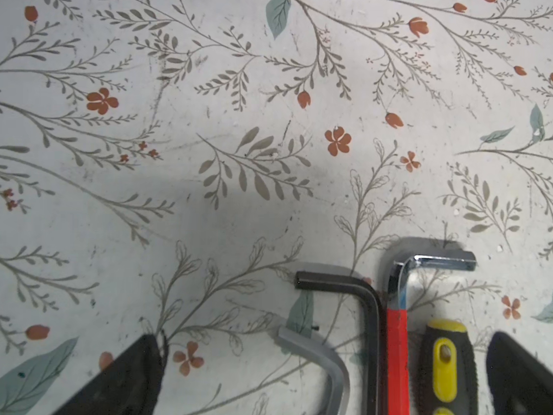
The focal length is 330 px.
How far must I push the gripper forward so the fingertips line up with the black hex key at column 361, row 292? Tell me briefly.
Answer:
About 2.3 inches.
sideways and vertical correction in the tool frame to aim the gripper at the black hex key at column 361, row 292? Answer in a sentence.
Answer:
You'd move 0.8 inches to the right and 1.6 inches down.
